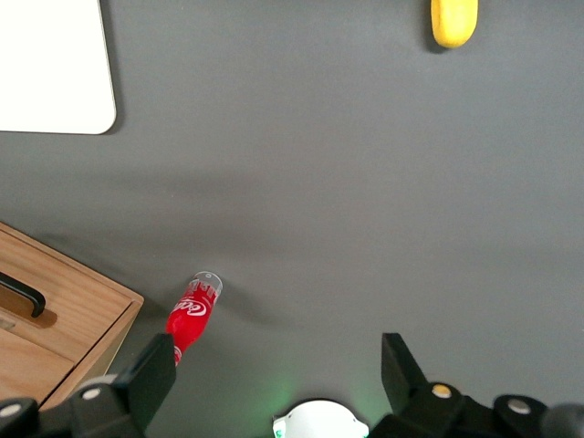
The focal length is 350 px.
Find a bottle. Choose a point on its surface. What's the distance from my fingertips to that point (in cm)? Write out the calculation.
Where the fingertips would meet: pixel (274, 340), depth ≈ 15.5 cm
Bottle: pixel (192, 312), depth ≈ 48.7 cm
Ahead = object depth − fingertip depth = 48.7 − 15.5 = 33.2 cm
Right of the fingertips ≈ -13.5 cm
Down from the fingertips ≈ 7.6 cm
Total distance = √(ahead² + right² + down²) = √(33.2² + (-13.5)² + 7.6²) = 36.6 cm
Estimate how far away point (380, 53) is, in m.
0.45
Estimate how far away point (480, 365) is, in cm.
63.9
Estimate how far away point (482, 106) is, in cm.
47.4
